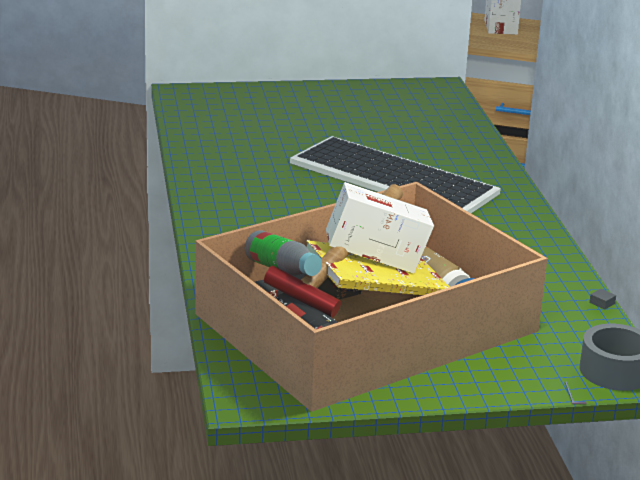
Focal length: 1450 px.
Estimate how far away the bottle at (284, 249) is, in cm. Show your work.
True size: about 4.3 cm
Endpoints: (279, 268), (288, 239)
Size in the image = sqrt((288 - 279)^2 + (268 - 239)^2) = 30 px
Depth = focal length * true size / size in the image = 1450 * 4.3 / 30 = 207.8 cm
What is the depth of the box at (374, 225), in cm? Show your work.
True size: about 14.2 cm
Endpoints: (332, 212), (426, 243)
Size in the image = sqrt((426 - 332)^2 + (243 - 212)^2) = 99 px
Depth = focal length * true size / size in the image = 1450 * 14.2 / 99 = 208.0 cm
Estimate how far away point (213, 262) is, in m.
2.03
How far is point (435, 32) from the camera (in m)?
2.99
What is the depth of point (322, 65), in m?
2.98
